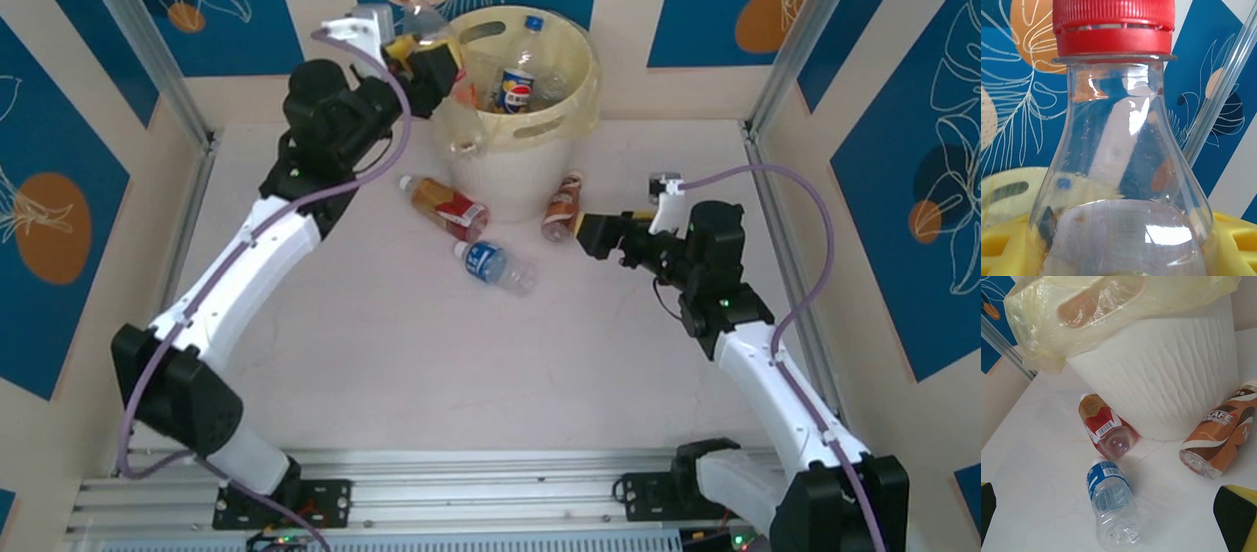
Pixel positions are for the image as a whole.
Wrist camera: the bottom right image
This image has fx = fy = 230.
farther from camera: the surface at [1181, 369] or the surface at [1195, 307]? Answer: surface at [1181, 369]
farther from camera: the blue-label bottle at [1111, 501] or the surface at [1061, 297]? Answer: blue-label bottle at [1111, 501]
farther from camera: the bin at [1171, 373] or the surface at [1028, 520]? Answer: surface at [1028, 520]
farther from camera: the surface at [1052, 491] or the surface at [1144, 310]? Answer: surface at [1052, 491]
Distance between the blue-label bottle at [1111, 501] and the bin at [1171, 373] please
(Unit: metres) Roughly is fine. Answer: 0.18
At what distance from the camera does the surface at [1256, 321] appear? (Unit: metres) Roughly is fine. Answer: 0.45
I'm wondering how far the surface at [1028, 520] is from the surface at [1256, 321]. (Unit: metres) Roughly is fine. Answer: 0.58
